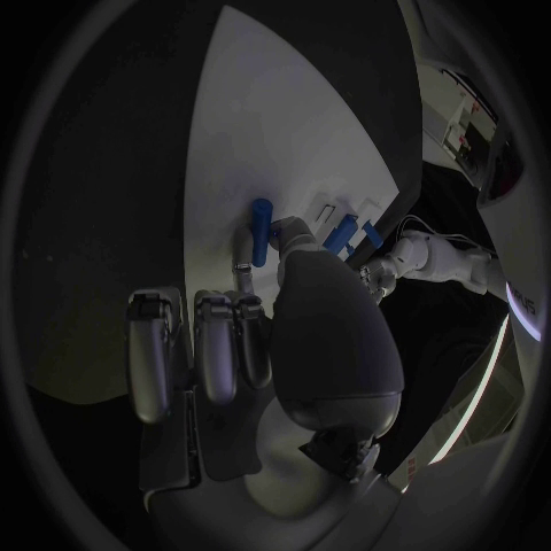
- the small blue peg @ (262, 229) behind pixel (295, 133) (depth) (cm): 3.5
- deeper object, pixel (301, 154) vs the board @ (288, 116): pixel (301, 154)
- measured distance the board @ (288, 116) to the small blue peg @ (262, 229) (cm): 6.6
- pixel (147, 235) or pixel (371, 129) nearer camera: pixel (147, 235)
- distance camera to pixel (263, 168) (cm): 9.0
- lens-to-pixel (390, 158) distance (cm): 15.2
